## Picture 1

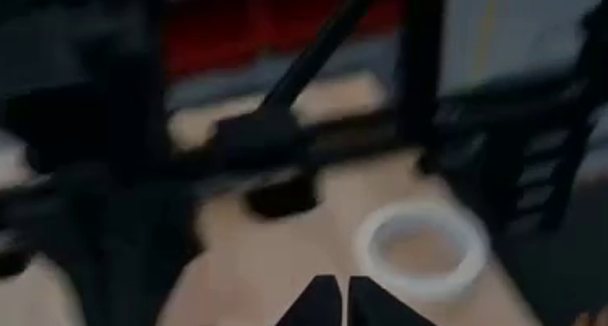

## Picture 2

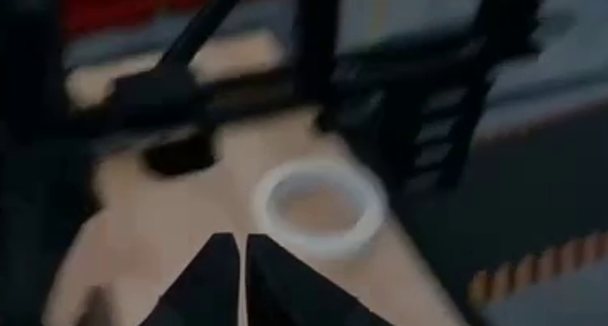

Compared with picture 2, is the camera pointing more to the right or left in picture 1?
left

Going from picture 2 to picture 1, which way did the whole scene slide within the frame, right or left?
right

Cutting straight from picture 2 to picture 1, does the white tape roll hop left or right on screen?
right

